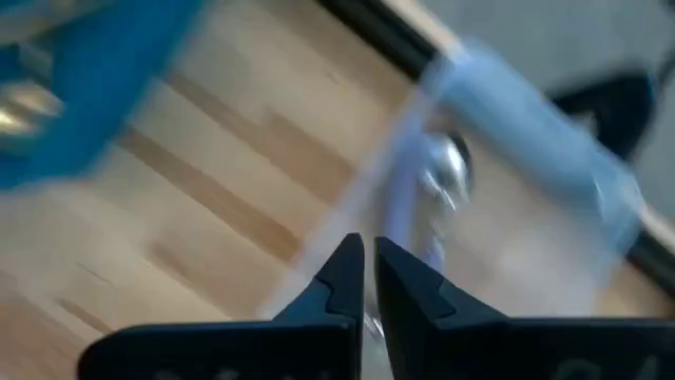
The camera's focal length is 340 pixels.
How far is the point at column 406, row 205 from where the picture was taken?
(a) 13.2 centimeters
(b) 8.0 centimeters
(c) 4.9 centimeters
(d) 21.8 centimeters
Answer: (d)
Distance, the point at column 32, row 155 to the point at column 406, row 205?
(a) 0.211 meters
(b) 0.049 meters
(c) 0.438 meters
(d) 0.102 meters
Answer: (a)
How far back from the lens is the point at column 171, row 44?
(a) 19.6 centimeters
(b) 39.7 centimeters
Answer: (a)
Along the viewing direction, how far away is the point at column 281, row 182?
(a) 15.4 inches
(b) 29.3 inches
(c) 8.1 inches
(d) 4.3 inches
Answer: (c)
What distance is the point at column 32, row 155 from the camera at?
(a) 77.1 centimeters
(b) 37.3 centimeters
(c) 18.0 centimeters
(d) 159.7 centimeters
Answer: (c)
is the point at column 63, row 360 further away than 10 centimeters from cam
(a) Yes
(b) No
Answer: (a)
